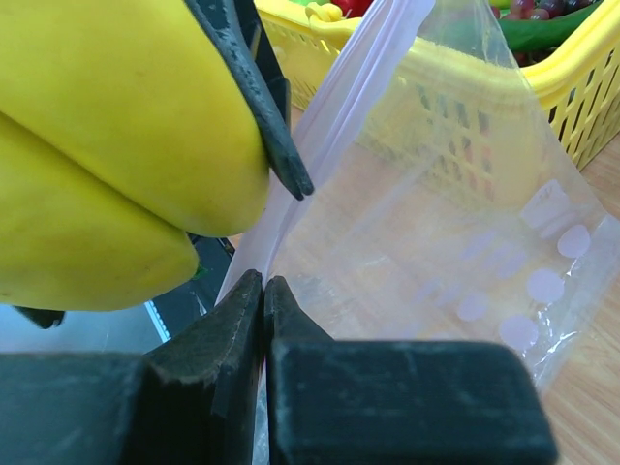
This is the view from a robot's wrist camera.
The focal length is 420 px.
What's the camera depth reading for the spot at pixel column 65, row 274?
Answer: Looks like 81 mm.
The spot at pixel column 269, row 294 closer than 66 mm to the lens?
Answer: No.
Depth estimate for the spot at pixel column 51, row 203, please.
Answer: The camera is 71 mm from the spot at pixel column 51, row 203.
